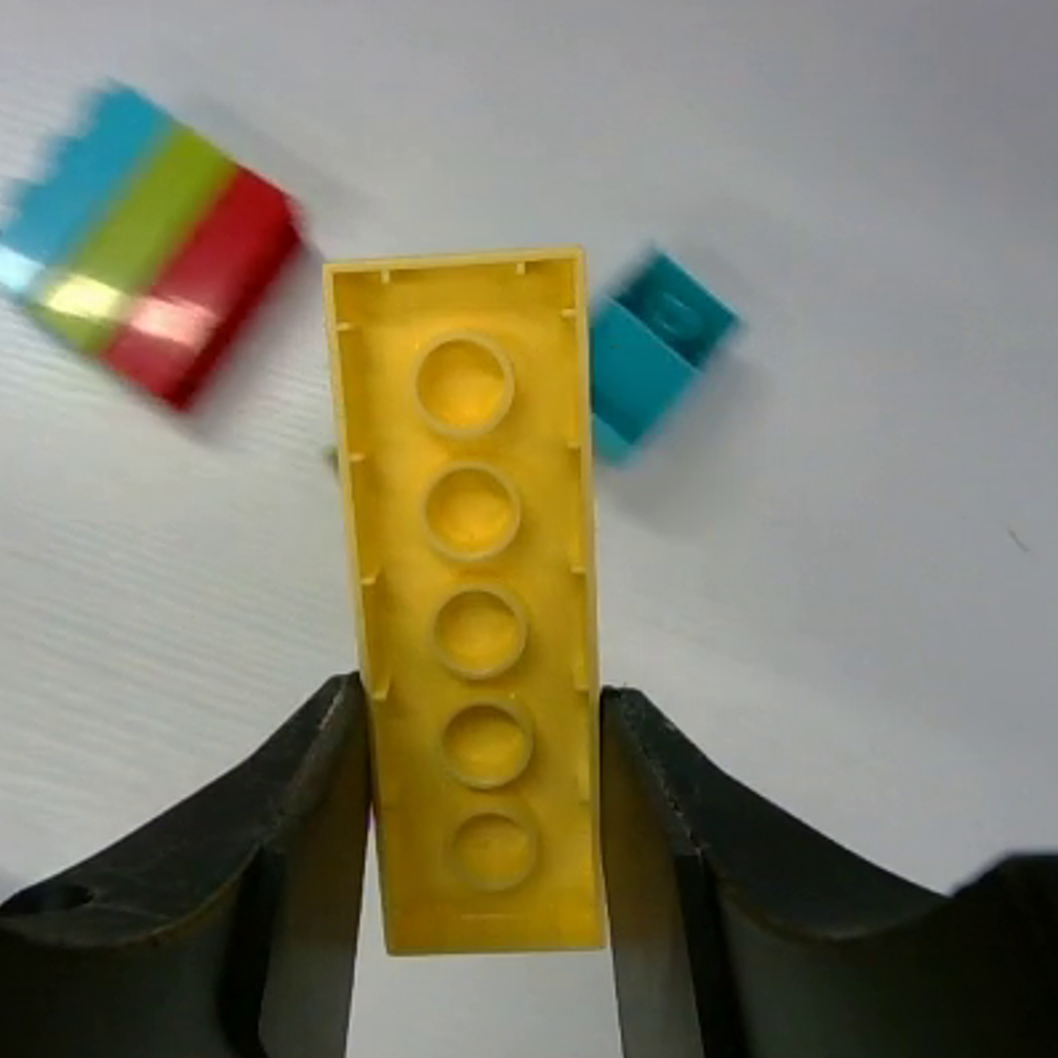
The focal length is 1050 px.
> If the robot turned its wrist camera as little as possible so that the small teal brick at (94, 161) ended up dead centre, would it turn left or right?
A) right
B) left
B)
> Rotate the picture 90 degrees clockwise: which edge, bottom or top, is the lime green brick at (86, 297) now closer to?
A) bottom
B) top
B)
